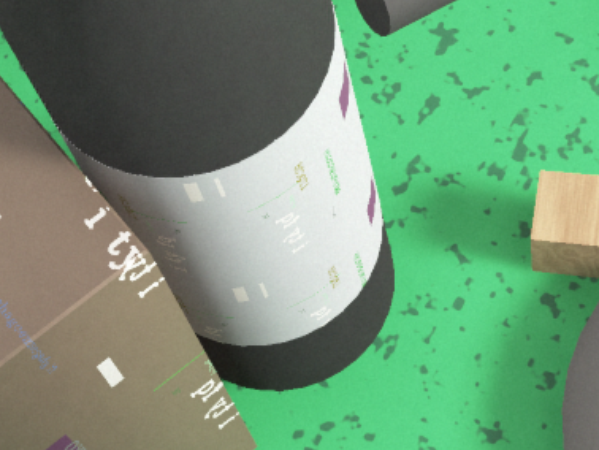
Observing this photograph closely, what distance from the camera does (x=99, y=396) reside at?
420mm

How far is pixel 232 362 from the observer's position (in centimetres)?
50.5

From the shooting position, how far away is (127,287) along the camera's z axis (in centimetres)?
38.9

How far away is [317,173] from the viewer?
0.418 metres

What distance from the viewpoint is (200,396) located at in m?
0.460

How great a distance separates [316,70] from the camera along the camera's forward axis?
388 mm

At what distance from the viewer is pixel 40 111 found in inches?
22.97

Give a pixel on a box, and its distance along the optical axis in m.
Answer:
(8,281), 0.385 m

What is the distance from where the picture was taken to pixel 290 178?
1.339 ft

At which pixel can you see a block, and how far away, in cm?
[574,224], 50.7 cm

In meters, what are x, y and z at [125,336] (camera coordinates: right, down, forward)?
(-0.043, 0.028, 0.406)
